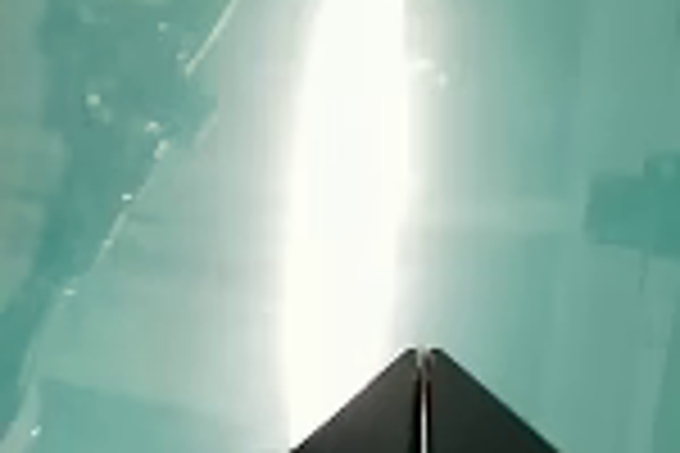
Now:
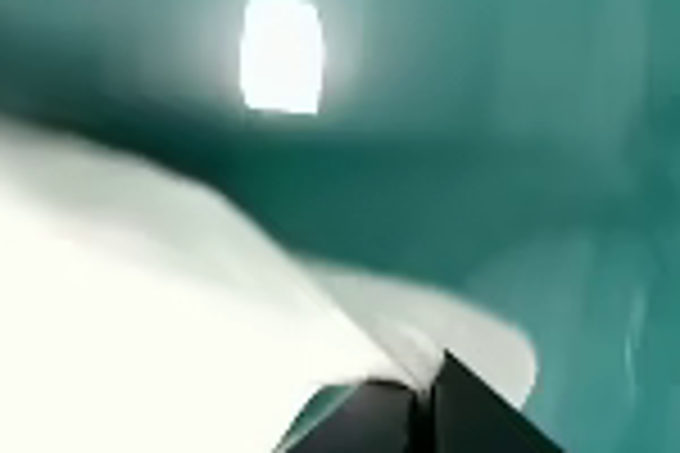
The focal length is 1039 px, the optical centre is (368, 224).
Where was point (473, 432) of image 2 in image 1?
on the gripper
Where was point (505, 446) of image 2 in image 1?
on the gripper
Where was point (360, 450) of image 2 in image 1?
on the gripper
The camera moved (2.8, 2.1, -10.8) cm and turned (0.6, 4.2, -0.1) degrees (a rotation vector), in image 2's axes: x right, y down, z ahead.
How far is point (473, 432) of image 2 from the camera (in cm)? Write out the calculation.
In image 1: it moves with the camera, so can't triangulate
Estimated depth ≈ 13.7 cm
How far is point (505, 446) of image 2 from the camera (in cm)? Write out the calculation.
In image 1: it moves with the camera, so can't triangulate
Estimated depth ≈ 13.1 cm
